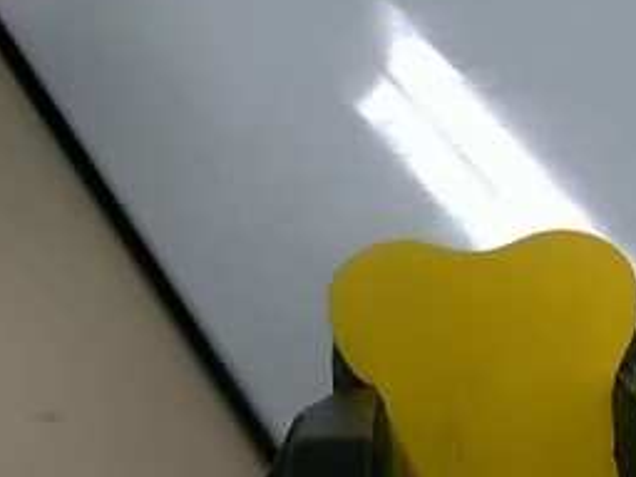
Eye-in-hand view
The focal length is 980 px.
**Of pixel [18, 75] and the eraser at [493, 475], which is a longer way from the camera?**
Looks like pixel [18, 75].

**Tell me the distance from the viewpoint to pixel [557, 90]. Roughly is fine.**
19 centimetres.

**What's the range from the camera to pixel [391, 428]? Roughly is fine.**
I'd say 9 centimetres.

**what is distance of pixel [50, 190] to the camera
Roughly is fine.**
Approximately 21 centimetres.

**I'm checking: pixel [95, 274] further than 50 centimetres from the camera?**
Nope

